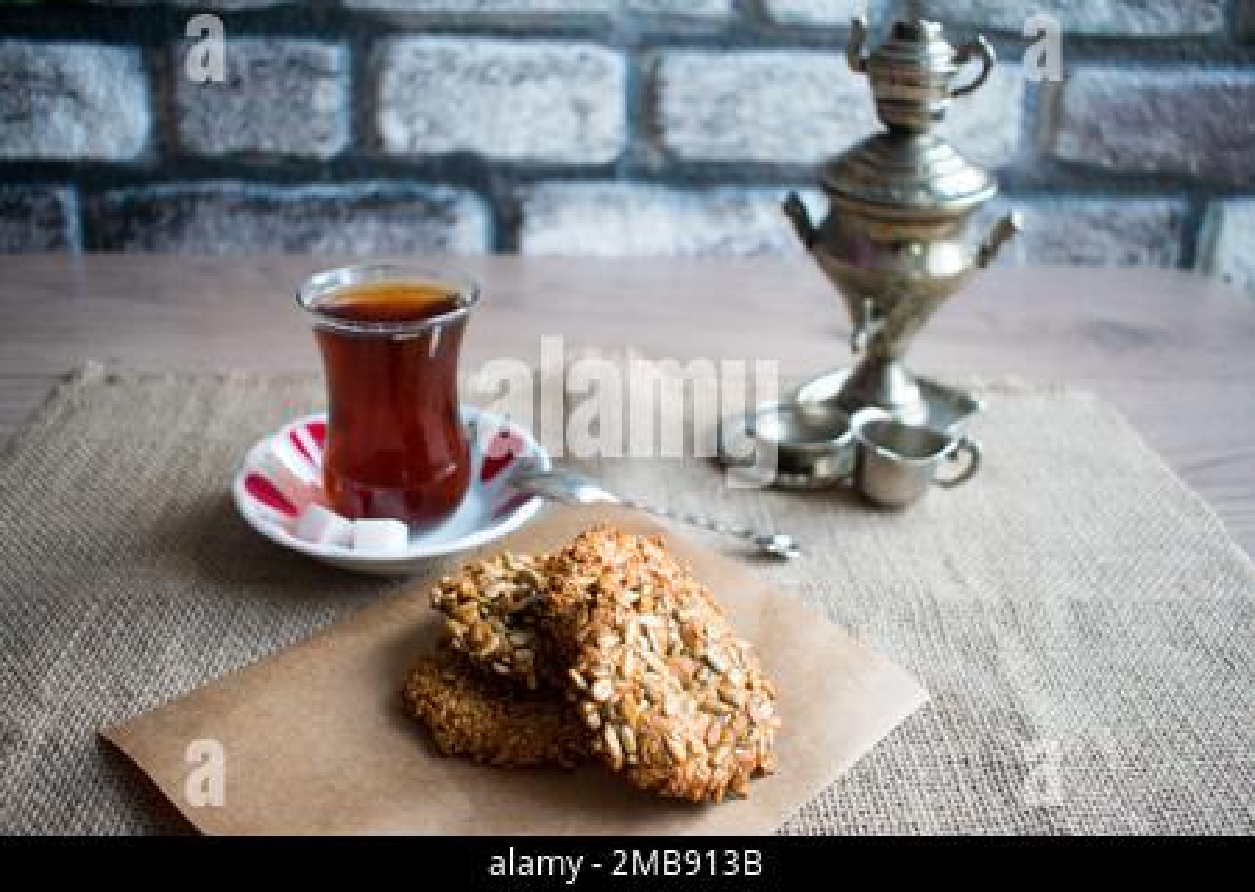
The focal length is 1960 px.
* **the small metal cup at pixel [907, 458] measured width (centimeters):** 2.9
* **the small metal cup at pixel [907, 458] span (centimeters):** 4.4
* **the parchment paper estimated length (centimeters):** 23.5
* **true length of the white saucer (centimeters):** 10.8
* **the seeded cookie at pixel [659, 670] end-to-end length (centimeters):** 8.8
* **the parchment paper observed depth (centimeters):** 56.1
